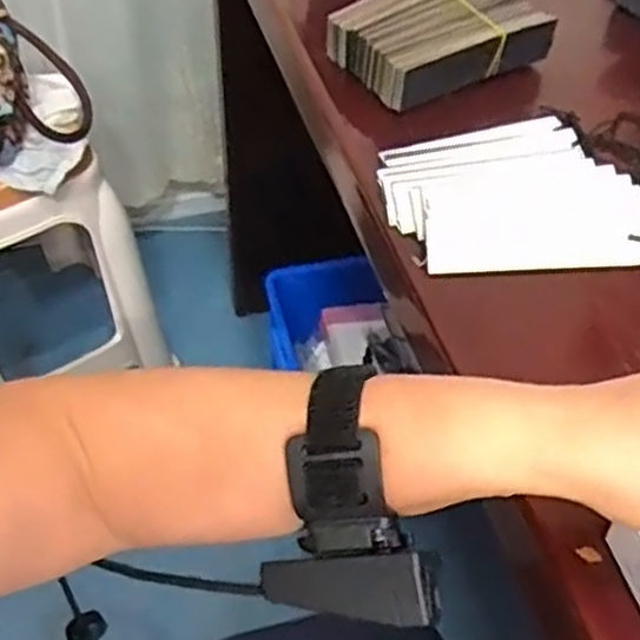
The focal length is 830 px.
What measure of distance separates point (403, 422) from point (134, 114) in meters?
1.129

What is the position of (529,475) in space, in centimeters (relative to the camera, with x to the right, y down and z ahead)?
(7.5, 5.6, 29.8)

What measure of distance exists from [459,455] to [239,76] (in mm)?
1046

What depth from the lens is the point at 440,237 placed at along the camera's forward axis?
1.582ft

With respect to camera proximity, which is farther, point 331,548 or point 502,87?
point 502,87

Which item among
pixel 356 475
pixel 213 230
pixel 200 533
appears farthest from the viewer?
pixel 213 230

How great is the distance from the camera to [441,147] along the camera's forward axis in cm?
53.7

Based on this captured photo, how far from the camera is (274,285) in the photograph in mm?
1220

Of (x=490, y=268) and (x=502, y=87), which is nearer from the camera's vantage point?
(x=490, y=268)

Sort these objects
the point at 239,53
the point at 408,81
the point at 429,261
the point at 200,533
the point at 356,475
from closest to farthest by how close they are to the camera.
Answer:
the point at 356,475, the point at 200,533, the point at 429,261, the point at 408,81, the point at 239,53

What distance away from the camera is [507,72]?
607mm

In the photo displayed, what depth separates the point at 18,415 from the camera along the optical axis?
11.88 inches

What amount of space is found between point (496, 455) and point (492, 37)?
37.4cm

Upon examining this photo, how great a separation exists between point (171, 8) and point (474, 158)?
0.864 meters

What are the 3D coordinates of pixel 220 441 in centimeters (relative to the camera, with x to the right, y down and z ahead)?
(-3.8, 4.7, 31.3)

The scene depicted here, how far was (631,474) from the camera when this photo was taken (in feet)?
0.962

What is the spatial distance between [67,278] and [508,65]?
1.045m

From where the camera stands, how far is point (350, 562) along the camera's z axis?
32.3cm

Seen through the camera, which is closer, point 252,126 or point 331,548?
point 331,548

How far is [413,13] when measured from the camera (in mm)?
599

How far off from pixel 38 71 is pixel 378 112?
1.972ft

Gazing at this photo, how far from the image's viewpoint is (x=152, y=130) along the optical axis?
1344 mm

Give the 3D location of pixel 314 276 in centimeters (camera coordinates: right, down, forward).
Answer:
(-1.0, -6.2, 121.8)
